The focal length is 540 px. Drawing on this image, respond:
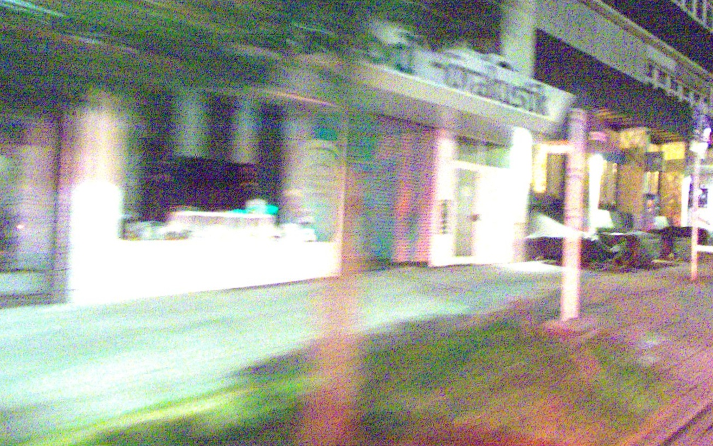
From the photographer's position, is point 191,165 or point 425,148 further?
point 425,148

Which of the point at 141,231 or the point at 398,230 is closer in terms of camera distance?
the point at 141,231

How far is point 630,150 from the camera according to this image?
18.5 meters

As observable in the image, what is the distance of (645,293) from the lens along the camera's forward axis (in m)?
9.15

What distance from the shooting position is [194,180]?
7.94m

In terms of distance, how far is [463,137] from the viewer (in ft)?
38.4

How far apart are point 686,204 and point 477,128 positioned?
1377 centimetres

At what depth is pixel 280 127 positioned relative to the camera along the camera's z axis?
9.30 m

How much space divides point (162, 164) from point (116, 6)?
6.86 m

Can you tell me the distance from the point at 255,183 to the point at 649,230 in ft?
40.2

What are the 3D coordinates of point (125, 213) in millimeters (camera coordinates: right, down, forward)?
(-3074, -124, 7053)

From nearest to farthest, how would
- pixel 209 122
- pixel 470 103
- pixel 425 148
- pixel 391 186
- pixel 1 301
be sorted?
pixel 1 301
pixel 209 122
pixel 470 103
pixel 425 148
pixel 391 186

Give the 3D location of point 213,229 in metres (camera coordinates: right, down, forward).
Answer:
(-2.20, 0.09, 8.22)

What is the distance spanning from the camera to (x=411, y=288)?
820 centimetres

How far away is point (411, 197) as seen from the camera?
1171cm

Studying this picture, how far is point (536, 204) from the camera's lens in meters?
15.1

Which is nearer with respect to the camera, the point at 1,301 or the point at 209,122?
the point at 1,301

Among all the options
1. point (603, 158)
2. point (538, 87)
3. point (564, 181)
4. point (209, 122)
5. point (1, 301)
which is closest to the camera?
point (1, 301)

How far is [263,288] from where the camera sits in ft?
25.6

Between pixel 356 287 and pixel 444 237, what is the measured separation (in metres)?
3.73

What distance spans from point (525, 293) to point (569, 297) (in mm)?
668

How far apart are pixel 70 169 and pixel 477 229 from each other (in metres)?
8.42

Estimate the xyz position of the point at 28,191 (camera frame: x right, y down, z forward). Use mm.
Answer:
(-3899, -366, 6253)
